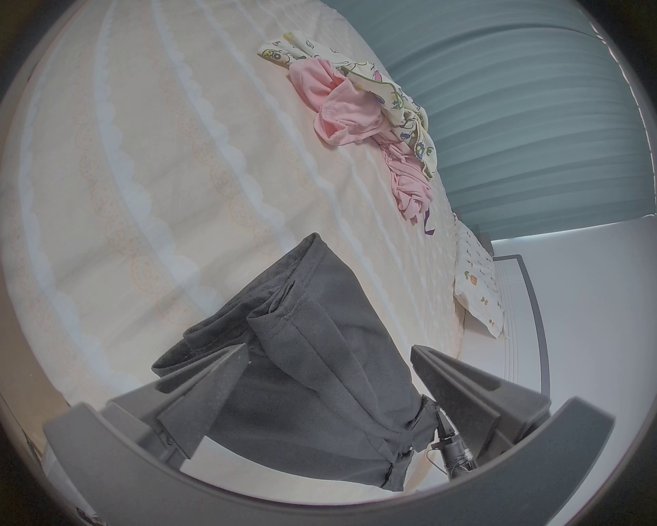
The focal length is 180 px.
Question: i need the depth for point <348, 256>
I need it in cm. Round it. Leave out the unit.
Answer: 20

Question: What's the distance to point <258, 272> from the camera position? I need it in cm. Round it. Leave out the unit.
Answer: 13

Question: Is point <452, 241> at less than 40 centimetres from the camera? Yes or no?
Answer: No

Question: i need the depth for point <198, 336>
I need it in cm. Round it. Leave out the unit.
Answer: 8

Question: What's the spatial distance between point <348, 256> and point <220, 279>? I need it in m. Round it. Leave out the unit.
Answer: 0.14

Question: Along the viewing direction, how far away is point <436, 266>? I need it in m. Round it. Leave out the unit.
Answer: 0.49

